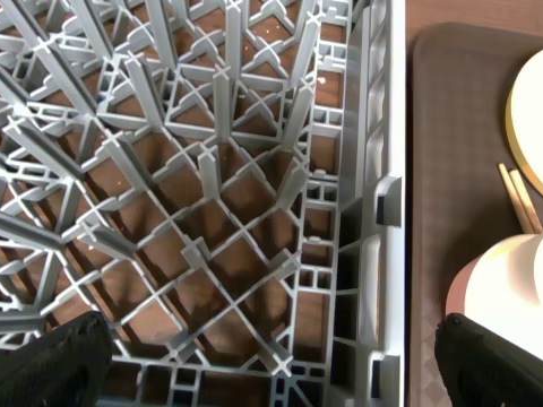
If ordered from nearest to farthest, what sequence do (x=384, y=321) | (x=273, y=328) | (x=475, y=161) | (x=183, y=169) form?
(x=384, y=321) < (x=273, y=328) < (x=183, y=169) < (x=475, y=161)

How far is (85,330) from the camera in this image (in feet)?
0.288

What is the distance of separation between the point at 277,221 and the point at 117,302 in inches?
5.16

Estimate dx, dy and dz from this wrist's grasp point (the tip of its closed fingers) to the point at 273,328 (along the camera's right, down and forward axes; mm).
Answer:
(3, 57, 170)

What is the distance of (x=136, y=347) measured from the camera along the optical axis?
256 mm

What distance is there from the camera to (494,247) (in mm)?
251

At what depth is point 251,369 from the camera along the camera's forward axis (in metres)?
0.254

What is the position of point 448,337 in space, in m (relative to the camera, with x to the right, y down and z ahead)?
(0.044, 0.033, 0.090)

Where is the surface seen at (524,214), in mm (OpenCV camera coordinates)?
(216, 9, 312)

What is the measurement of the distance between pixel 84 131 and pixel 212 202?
0.114 meters

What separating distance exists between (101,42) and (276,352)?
0.264 m

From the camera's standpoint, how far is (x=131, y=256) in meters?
0.260

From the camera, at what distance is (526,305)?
0.217 metres

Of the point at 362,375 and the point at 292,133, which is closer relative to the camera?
the point at 362,375

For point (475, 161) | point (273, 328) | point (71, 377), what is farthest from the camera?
point (475, 161)

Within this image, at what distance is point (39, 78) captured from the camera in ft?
0.982

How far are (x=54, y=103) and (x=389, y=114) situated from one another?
0.854 ft

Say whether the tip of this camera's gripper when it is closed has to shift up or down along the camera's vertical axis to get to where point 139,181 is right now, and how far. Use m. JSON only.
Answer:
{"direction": "up", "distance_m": 0.049}

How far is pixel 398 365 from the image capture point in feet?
0.591

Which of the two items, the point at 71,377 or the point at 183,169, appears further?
the point at 183,169

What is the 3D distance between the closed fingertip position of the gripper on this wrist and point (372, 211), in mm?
147

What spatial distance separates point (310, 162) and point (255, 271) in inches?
4.00

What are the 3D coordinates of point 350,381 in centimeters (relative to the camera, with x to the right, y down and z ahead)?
(4.9, 11.2, 23.0)

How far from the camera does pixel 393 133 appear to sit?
21.6 centimetres

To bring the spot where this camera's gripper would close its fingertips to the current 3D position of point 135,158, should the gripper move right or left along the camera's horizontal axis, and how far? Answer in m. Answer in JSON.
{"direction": "left", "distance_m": 0.085}

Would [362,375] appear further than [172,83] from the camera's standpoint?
No

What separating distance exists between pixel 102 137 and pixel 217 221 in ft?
0.377
